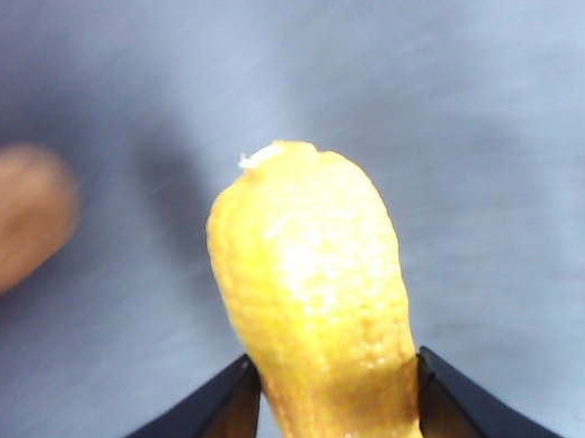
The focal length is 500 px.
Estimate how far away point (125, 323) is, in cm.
29.2
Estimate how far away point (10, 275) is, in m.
0.24
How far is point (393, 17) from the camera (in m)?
0.43
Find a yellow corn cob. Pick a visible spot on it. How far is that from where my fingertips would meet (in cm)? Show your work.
Where the fingertips would meet: pixel (339, 364), depth ≈ 13.3 cm
Yellow corn cob: pixel (302, 242), depth ≈ 14.6 cm
Forward = object depth − fingertip depth = 14.6 − 13.3 = 1.3 cm
Right of the fingertips ≈ -1.1 cm
Down from the fingertips ≈ -3.3 cm
Distance = √(forward² + right² + down²) = √(1.3² + (-1.1)² + (-3.3)²) = 3.7 cm
